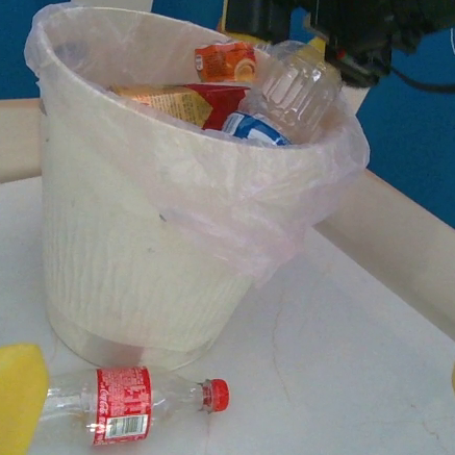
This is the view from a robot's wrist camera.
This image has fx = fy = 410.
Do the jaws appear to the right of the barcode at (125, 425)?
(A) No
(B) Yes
(B) Yes
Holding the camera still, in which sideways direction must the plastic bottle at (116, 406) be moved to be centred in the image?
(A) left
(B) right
(B) right
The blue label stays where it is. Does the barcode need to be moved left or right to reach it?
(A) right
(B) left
(A) right
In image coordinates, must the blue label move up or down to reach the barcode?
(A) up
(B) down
(B) down
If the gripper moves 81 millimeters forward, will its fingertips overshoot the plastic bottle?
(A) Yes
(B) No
(B) No
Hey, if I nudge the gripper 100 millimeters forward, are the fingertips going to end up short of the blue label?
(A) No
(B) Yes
(B) Yes
